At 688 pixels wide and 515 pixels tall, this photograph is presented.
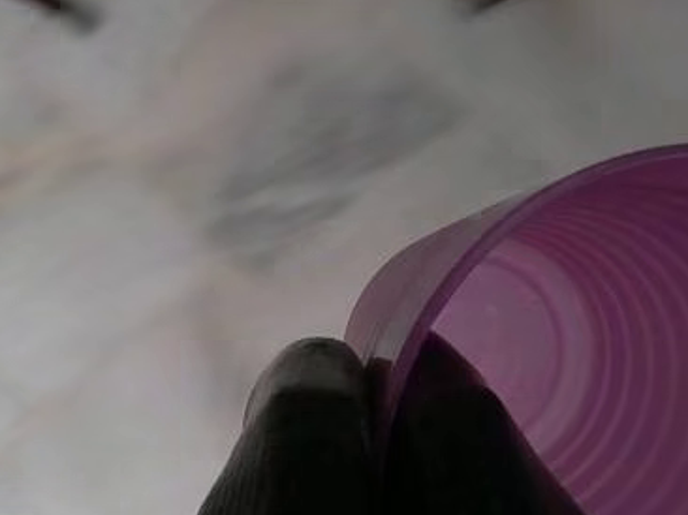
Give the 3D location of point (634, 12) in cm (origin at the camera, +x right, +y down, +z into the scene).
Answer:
(30.0, -25.2, 82.2)

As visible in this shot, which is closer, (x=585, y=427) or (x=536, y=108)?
(x=585, y=427)

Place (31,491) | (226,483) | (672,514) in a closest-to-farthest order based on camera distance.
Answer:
(226,483) < (672,514) < (31,491)

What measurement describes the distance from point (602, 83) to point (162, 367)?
535mm

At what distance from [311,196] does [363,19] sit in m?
0.196

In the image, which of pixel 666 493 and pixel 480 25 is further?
pixel 480 25

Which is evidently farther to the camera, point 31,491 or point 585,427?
point 31,491

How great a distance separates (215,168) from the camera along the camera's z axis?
789mm

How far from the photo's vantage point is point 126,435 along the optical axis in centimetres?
74.9

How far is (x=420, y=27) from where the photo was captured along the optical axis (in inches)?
32.10

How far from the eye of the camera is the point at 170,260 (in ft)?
2.543

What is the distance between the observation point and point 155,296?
2.527 ft

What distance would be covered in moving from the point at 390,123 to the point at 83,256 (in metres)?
0.343

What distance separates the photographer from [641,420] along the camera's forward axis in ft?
0.476

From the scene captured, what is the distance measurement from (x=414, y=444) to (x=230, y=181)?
0.738 metres

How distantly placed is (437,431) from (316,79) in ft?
2.512

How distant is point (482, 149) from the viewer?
31.36 inches

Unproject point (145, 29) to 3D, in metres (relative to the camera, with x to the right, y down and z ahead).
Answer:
(-0.209, -0.239, 0.813)

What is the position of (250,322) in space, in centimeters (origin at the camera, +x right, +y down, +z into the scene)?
(-9.3, 6.6, 76.3)

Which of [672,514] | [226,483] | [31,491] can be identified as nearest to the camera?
[226,483]

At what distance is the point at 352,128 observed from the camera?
79.7 centimetres

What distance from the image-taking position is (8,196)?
0.786 metres

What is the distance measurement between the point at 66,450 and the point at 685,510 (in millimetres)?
718
